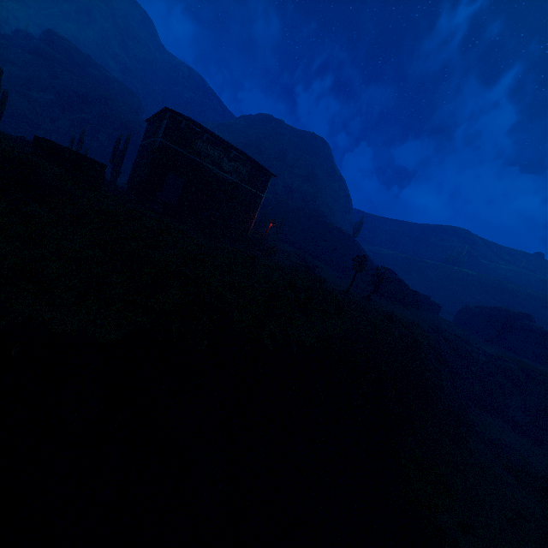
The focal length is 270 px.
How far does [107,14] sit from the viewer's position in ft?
253

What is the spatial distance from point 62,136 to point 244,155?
3078 cm

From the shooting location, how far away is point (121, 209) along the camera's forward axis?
47.7ft

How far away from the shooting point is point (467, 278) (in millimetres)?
59094

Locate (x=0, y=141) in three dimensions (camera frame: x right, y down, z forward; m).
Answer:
(-11.72, -5.67, 11.74)

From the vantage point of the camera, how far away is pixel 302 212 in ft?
142

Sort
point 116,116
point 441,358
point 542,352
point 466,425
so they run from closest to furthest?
point 466,425 < point 441,358 < point 542,352 < point 116,116

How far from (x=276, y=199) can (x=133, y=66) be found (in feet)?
237

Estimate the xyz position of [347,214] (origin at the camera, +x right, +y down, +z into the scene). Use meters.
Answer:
(17.67, -14.36, 66.12)

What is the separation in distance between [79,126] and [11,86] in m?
8.73

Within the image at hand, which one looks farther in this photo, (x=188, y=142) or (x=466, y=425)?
(x=188, y=142)

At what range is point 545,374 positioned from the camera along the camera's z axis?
26.3 meters

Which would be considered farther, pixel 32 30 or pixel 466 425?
pixel 32 30

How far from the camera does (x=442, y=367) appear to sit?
62.6 feet

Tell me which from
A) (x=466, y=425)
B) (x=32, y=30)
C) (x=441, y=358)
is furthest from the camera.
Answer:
(x=32, y=30)

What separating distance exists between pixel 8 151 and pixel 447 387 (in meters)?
26.7

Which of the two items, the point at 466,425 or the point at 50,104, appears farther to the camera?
the point at 50,104

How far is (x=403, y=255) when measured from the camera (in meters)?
76.0

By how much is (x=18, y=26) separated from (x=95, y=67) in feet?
75.3

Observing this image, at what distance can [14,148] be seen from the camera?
12.2 m

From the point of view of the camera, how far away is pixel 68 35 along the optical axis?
207 feet

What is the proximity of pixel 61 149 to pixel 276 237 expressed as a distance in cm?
2908

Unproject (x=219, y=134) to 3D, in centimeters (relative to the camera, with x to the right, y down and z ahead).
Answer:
(-1217, -3133, 6131)
